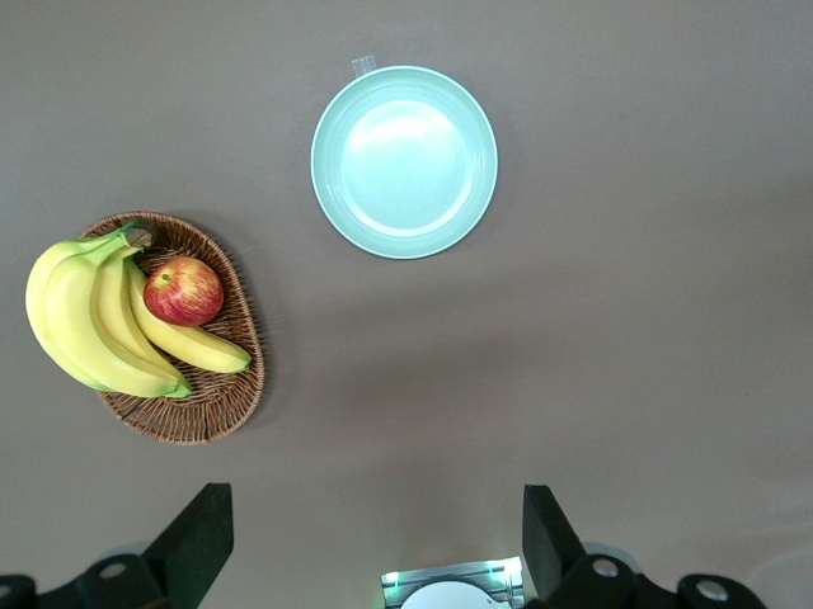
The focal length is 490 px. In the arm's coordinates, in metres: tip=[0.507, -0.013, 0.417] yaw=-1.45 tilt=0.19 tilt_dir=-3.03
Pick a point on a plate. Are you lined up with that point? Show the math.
Plate: at (404, 146)
Going straight down, the gripper lands at: (401, 262)
Error right in the image ≈ 0.007 m
Error up in the image ≈ 0.127 m
Image right, in the arm's axes = (cos(yaw), sin(yaw)) = (cos(-1.45), sin(-1.45)) = (0.121, -0.993)
Image up, in the arm's axes = (-sin(yaw), cos(yaw)) = (0.993, 0.121)
Move = error right × image right + error up × image up = 0.007 × (0.121, -0.993) + 0.127 × (0.993, 0.121) = (0.127, 0.008) m
New position = tip + move = (0.507, -0.013) + (0.127, 0.008) = (0.634, -0.005) m
Distance to move = √(0.127² + 0.008²) = 0.127 m
Lined up (within 0.02 m)? 0.127 ≥ 0.02, so no
